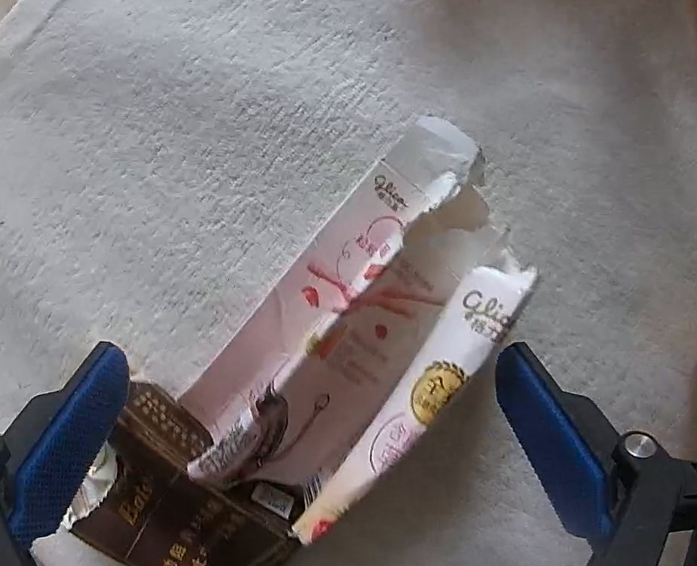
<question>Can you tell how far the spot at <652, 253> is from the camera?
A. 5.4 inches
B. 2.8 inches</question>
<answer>A</answer>
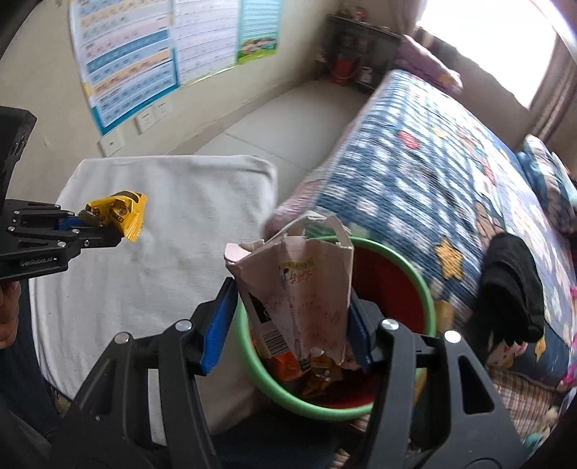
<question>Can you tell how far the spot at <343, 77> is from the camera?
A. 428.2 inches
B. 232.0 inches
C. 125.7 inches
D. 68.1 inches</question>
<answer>D</answer>
